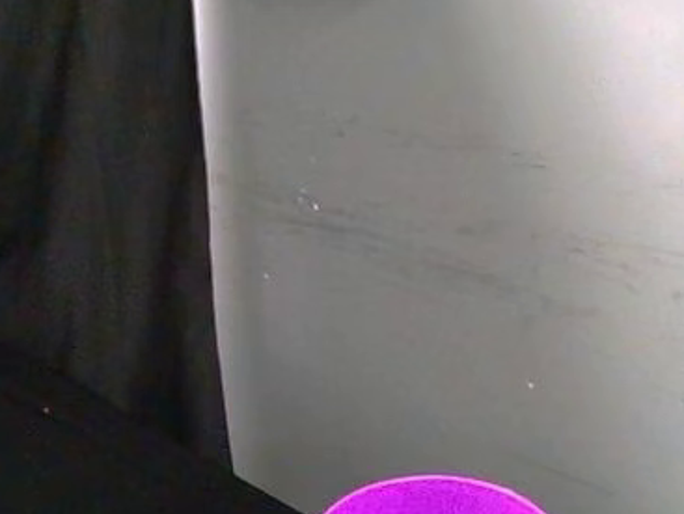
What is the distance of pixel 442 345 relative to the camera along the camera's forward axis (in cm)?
84.3

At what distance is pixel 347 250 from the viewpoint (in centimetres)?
91.2

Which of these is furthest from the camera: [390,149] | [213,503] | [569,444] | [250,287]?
[250,287]

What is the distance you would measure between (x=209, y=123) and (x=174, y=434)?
43.3cm

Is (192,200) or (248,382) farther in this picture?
(248,382)

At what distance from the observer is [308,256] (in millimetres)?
957

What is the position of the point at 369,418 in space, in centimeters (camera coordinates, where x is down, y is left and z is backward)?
(20.9, -3.7, -94.1)

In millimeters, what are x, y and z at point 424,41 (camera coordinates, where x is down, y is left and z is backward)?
(-231, -89, -793)

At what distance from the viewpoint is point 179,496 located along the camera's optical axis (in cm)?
62.3

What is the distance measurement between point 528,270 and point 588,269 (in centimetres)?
6.5

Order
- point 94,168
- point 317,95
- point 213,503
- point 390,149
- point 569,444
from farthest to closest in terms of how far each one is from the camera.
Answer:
point 94,168
point 317,95
point 390,149
point 569,444
point 213,503

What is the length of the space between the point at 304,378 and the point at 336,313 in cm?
12.2

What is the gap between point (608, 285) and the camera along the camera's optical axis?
70.2 centimetres

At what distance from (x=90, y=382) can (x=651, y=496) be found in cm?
72.6

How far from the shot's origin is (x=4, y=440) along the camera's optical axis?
27.53 inches

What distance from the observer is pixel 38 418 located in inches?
29.27

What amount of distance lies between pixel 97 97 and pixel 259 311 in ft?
1.146

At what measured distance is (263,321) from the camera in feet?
3.406

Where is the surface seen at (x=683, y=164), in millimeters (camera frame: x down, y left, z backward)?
(-82, -303, -639)

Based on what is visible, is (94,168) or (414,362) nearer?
(414,362)

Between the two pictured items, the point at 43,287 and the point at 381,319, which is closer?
the point at 381,319

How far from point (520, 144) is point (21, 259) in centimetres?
62.9

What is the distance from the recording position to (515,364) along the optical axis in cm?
78.4
